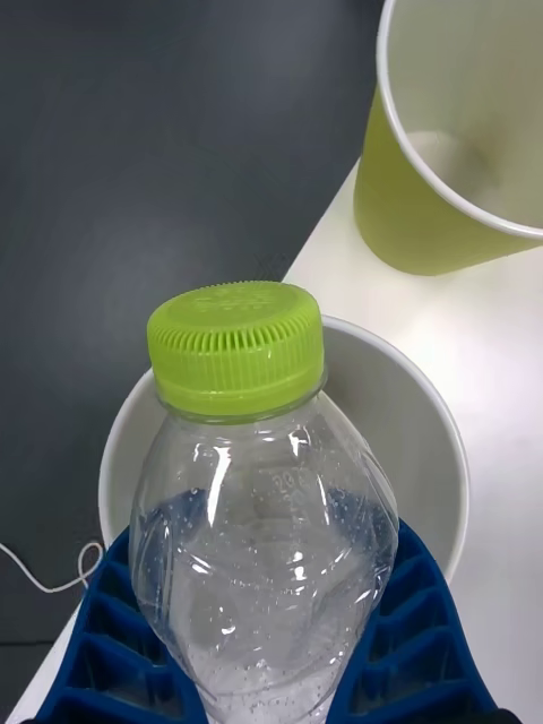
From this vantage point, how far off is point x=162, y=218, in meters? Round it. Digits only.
1.21
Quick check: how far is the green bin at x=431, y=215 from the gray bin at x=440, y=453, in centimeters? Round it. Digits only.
15
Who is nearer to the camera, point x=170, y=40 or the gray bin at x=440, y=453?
gray bin at x=440, y=453
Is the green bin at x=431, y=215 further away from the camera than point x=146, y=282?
No.
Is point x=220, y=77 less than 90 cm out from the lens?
No.
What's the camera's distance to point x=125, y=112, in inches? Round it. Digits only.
48
